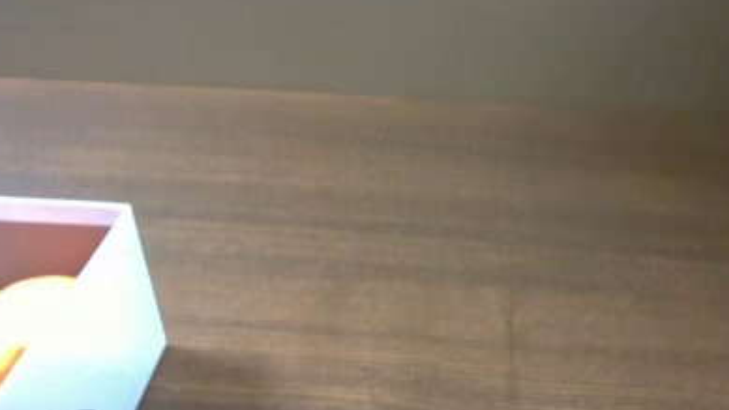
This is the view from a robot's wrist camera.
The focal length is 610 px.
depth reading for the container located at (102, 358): 0.265 m.
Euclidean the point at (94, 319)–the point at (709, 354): 0.322 m.
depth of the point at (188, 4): 0.593 m.
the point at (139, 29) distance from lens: 0.610 m.
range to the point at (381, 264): 0.402 m.
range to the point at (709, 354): 0.334 m.
